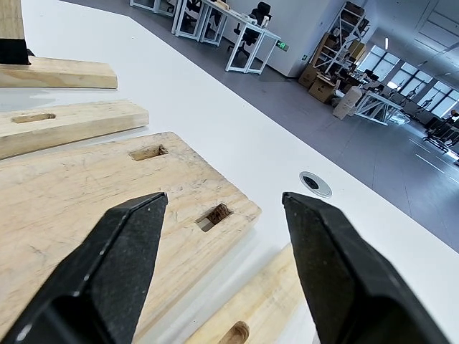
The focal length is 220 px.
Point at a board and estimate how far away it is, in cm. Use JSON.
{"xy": [29, 130], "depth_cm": 17.5}
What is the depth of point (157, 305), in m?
0.121
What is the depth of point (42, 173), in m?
0.149
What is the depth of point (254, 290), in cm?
15.1
